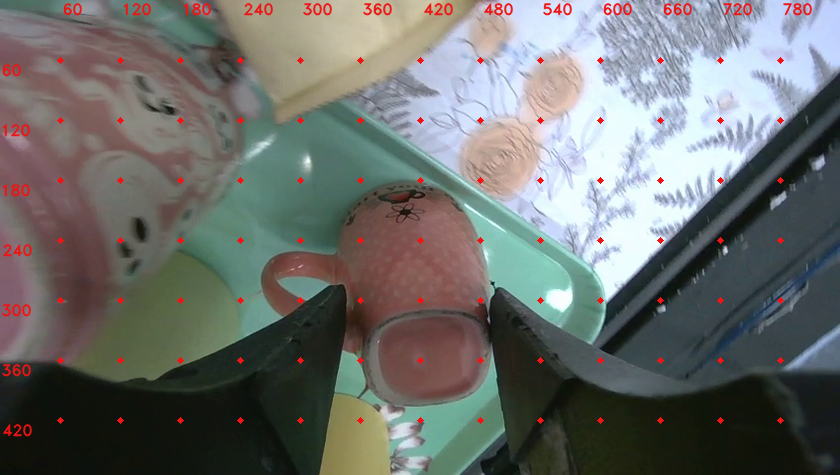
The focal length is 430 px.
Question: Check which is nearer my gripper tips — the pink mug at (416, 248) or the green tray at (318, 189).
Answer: pink mug

